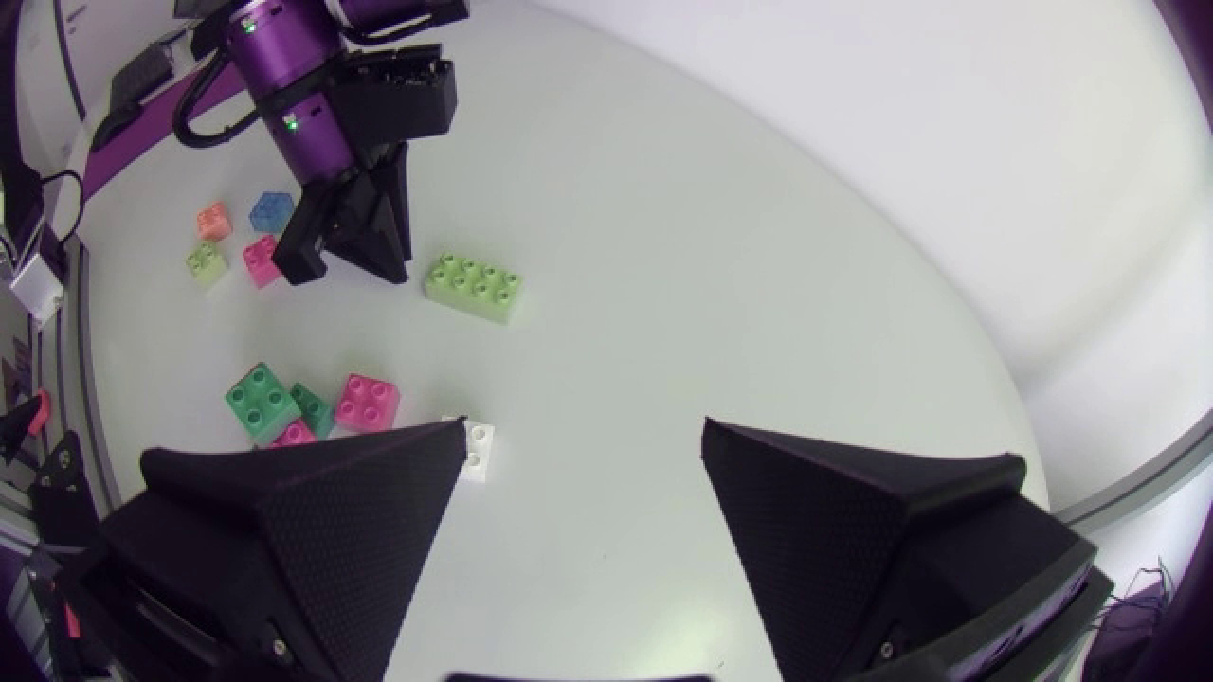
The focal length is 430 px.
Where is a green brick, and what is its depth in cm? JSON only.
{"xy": [469, 285], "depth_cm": 28.8}
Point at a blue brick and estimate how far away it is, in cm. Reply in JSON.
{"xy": [275, 207], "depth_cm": 28.8}
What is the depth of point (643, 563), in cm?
22.7
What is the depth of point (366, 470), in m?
0.06
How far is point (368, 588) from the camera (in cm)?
6.0
